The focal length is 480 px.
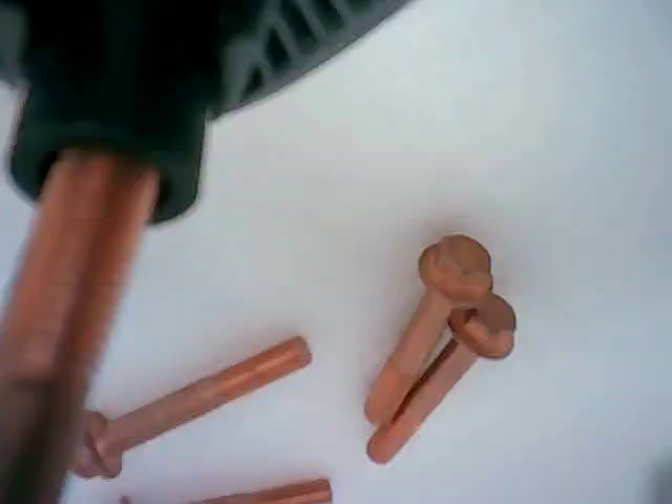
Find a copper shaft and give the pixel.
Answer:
[64,316]

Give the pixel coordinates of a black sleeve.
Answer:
(104, 135)

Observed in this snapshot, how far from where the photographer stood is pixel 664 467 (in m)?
0.17
